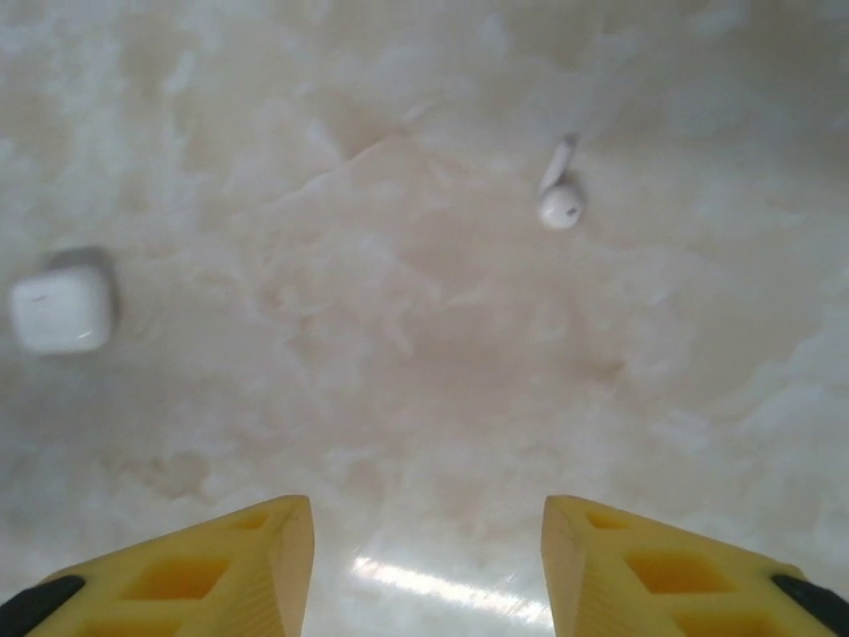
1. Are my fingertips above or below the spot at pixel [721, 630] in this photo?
Above.
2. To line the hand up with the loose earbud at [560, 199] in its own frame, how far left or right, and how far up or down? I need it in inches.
Right by 2.0 in, up by 1.1 in.
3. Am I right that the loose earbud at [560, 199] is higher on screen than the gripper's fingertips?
Yes.
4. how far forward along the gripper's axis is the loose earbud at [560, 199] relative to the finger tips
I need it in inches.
5.2 in.
